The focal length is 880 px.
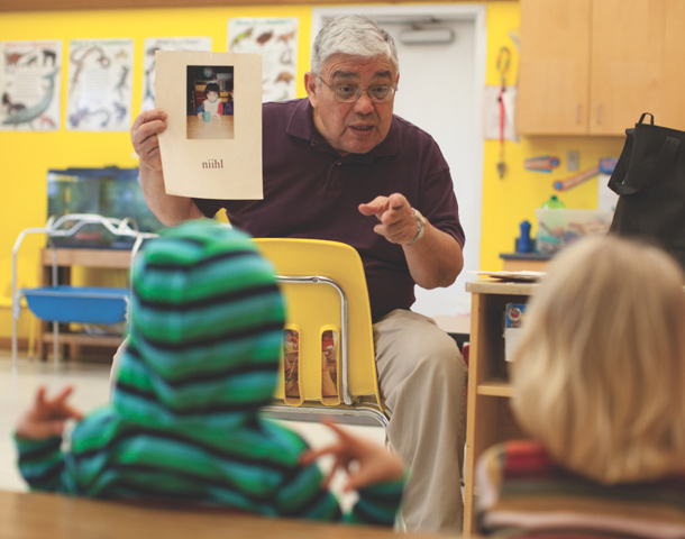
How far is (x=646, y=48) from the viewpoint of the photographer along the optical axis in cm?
464

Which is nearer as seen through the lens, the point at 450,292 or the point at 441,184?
the point at 441,184

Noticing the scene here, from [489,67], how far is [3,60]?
338cm

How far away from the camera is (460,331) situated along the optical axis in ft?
8.81

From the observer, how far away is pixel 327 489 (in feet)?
2.68

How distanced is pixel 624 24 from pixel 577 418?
4.38 metres

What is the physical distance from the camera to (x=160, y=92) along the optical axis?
2.01 meters

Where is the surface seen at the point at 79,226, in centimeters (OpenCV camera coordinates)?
(-168, -28, 561)

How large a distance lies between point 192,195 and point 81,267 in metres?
4.11

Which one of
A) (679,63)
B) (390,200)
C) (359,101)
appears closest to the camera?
(390,200)

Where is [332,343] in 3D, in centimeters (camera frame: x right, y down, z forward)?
(-2, 16, 188)

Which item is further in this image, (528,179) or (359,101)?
(528,179)

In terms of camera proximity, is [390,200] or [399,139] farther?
[399,139]

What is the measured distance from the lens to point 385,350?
75.5 inches

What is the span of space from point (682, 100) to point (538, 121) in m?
0.75

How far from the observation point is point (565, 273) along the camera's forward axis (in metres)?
0.74

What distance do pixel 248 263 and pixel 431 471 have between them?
1179mm

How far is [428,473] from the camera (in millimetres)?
1804

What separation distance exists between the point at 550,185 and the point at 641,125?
102 inches

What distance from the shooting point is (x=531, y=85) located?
4.84 metres

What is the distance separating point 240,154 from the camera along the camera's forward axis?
2033 millimetres

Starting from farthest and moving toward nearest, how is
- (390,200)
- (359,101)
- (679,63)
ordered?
(679,63), (359,101), (390,200)

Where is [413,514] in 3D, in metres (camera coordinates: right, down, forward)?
(0.15, 0.50, 1.79)
